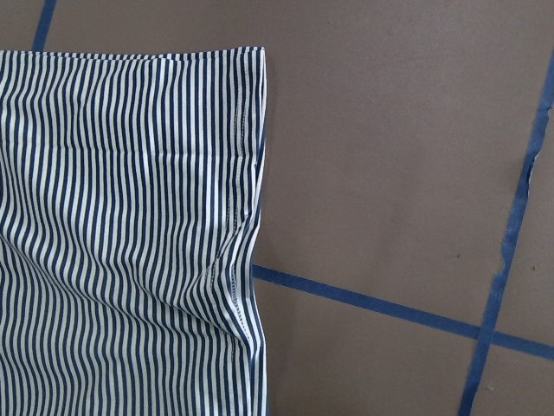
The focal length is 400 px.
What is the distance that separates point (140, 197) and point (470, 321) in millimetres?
265

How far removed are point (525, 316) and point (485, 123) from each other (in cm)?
14.8

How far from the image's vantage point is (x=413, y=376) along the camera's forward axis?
0.299 meters

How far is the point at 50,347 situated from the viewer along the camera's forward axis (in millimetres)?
303

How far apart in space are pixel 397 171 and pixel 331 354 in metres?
0.148

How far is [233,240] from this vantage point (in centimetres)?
28.9

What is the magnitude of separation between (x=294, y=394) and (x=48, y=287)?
0.679ft

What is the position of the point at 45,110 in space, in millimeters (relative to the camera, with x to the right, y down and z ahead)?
(-180, -74, 309)

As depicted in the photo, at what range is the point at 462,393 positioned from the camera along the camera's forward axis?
0.973 ft

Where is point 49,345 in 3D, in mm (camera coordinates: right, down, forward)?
(-173, 105, 303)

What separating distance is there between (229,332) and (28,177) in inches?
7.63

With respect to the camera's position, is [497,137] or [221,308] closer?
[221,308]

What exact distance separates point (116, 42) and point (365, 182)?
226 millimetres

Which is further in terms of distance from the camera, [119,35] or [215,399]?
[119,35]

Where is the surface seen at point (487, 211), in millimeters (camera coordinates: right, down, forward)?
(158, 3, 301)

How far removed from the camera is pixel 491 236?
11.82 inches

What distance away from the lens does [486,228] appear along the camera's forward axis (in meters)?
0.301

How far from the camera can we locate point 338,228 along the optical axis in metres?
0.305

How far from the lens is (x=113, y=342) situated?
298mm

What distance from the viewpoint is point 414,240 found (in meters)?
0.303
